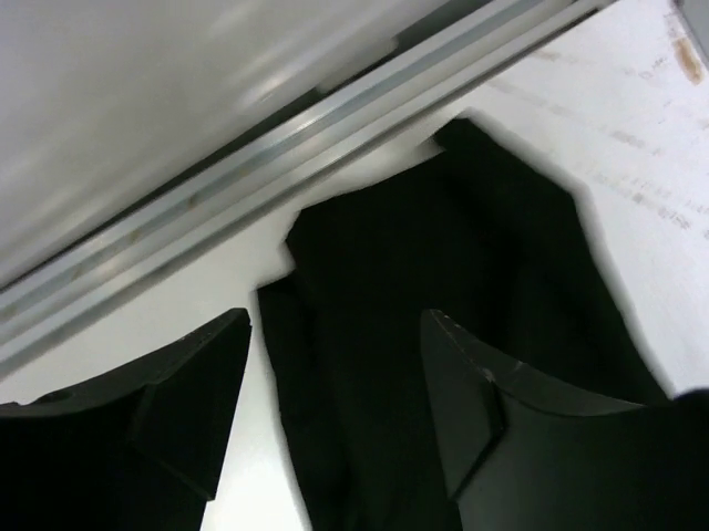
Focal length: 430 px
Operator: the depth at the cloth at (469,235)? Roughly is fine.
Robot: Roughly 278 mm
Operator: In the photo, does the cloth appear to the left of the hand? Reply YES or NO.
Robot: NO
